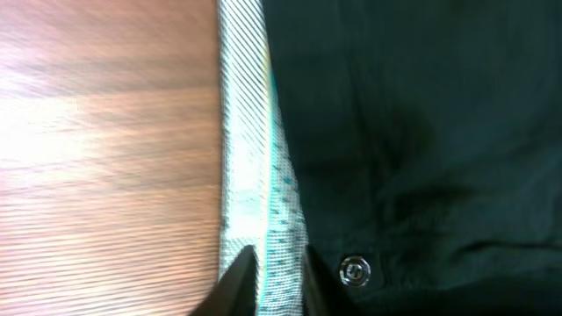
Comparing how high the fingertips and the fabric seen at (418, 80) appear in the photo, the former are lower.
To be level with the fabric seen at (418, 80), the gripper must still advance 8 cm.
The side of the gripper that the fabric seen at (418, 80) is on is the right.
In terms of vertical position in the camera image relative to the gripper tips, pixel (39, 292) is further down.
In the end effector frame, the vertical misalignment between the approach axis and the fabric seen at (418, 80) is 4 cm up.
